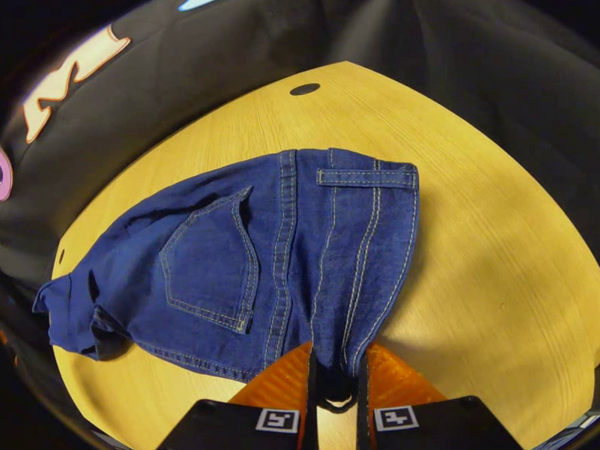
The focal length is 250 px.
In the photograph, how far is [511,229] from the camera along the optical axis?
132mm

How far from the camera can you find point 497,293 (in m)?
0.114

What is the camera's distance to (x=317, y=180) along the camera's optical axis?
16.5 centimetres

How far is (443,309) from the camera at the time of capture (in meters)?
0.124

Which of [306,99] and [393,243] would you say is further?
[306,99]

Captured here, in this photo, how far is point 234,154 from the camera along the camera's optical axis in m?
0.306

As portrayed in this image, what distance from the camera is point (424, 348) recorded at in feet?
0.377

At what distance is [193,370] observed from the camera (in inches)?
5.56

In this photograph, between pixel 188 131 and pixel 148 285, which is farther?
pixel 188 131

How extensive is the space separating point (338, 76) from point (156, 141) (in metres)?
0.436

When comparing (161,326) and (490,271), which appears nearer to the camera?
(490,271)

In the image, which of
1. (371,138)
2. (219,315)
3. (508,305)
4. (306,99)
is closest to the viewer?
(508,305)

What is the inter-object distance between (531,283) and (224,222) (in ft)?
0.813

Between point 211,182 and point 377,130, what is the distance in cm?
18.7

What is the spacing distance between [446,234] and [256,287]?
14.4 cm

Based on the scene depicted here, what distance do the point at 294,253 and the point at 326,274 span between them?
31mm

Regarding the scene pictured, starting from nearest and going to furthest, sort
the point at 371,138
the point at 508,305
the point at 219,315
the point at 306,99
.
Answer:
the point at 508,305 → the point at 219,315 → the point at 371,138 → the point at 306,99

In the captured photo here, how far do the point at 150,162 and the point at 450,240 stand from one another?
542 mm

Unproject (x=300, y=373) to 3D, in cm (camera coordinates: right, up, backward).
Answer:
(-0.2, -7.4, -8.7)

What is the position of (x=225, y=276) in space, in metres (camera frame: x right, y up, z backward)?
(-0.060, -0.044, -0.179)

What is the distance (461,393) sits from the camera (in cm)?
8.7

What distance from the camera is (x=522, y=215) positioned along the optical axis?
0.134 meters

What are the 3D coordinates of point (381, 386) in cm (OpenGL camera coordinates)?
(2.9, -7.2, -6.9)
